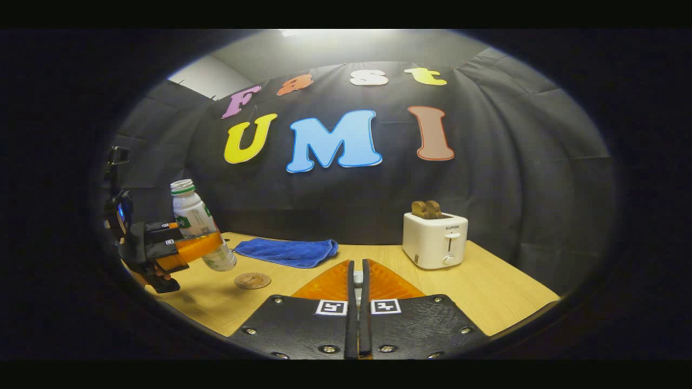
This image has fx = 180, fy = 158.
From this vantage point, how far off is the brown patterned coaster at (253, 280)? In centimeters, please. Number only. 31.2
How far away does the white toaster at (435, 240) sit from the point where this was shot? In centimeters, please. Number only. 33.1
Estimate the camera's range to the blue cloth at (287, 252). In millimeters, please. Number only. 478
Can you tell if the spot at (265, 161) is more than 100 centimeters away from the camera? no
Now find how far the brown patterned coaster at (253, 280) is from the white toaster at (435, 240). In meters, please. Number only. 0.431
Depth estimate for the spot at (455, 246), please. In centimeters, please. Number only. 32.1
